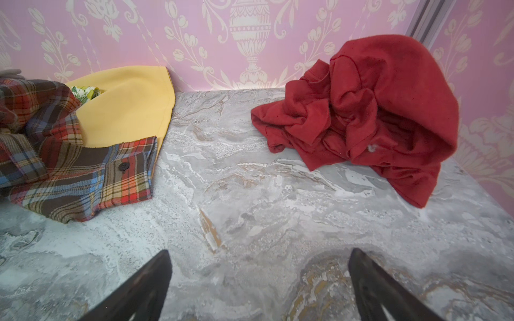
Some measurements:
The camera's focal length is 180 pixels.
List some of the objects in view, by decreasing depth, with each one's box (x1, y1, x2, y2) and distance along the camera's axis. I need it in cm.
yellow cloth: [66, 66, 175, 150]; 35.1 cm
red cloth: [251, 35, 459, 208]; 20.1 cm

